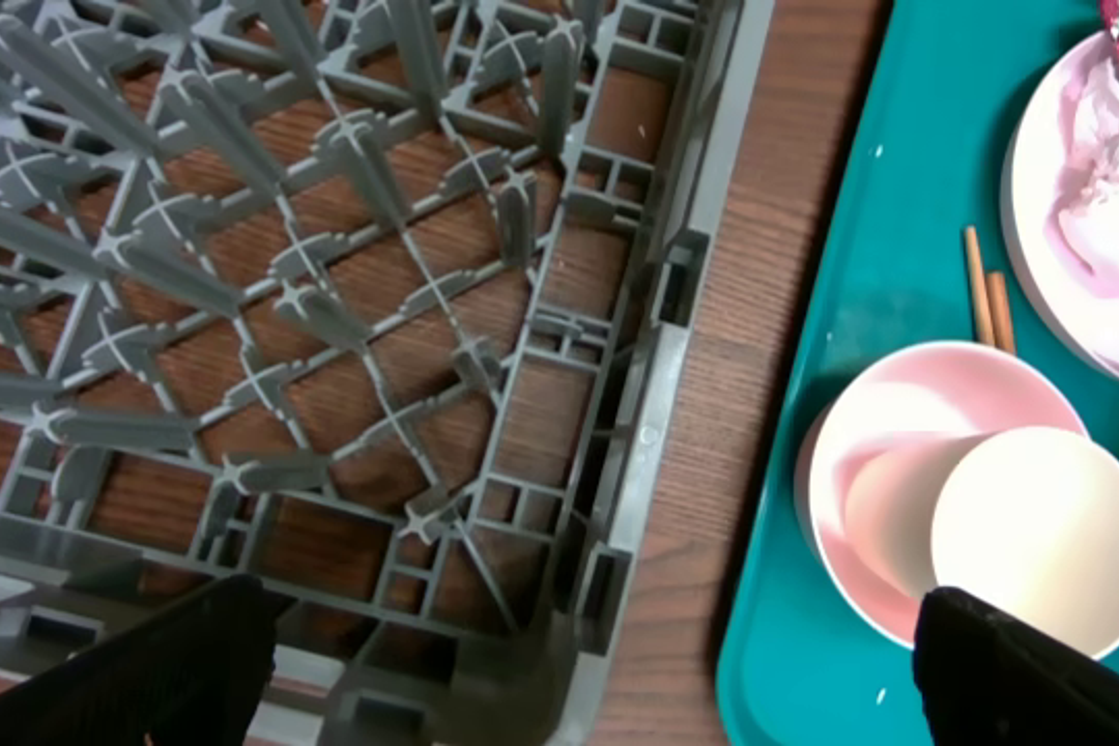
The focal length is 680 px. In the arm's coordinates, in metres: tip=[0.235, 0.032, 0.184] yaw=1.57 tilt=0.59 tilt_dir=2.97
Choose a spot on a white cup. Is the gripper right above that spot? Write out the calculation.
White cup: at (1043, 543)
Where the gripper would land: (541, 512)
Gap right in the picture ≈ 0.158 m
Gap up in the picture ≈ -0.004 m
Picture right, in the arm's axes = (cos(yaw), sin(yaw)) = (cos(1.57), sin(1.57)) = (0.001, 1.000)
Picture up, in the arm's axes = (-sin(yaw), cos(yaw)) = (-1.000, 0.001)
Move = gap right × picture right + gap up × picture up = 0.158 × (0.001, 1.000) + (-0.004) × (-1.000, 0.001) = (0.004, 0.158) m
Target = tip + move = (0.235, 0.032) + (0.004, 0.158) = (0.239, 0.190) m
Distance to move = √(0.004² + 0.158²) = 0.158 m
Lined up (within 0.02 m)? 0.158 ≥ 0.02, so no
